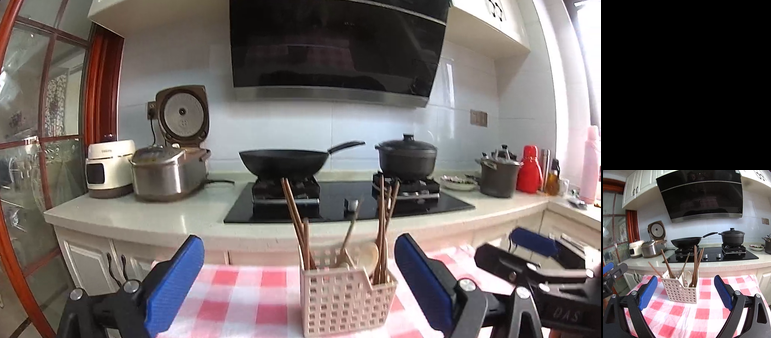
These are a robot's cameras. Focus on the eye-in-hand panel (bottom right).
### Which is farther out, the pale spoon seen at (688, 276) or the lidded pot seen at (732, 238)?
lidded pot

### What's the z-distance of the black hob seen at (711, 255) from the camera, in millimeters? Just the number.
653

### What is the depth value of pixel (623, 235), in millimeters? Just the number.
1049

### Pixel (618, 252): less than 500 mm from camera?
No.

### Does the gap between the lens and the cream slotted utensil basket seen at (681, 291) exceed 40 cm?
No.

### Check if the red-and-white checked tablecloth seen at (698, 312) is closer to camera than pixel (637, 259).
Yes.

